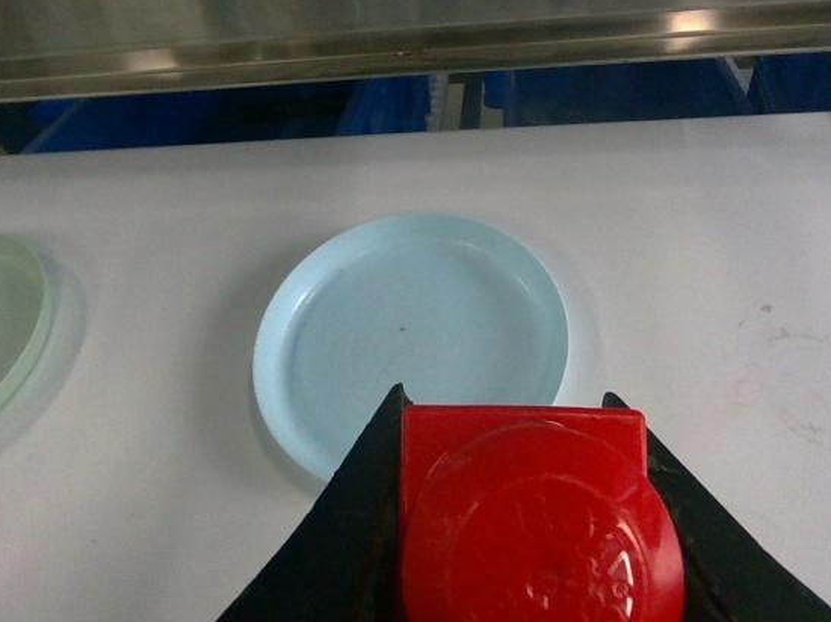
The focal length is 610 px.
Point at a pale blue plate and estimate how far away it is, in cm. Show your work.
Position in the image: (407, 335)
Edge pixels: (253, 384), (551, 280)
Size in pixels = √((551 − 253)² + (384 − 280)²) = 316 px
Real size ≈ 18.1 cm
Depth = focal length × real size / size in pixels = 610 × 18.1 / 316 = 34.9 cm
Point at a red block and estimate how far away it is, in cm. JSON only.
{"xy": [535, 517], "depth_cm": 6.1}
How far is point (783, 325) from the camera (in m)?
0.349
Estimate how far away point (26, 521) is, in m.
0.323
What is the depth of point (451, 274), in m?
0.385
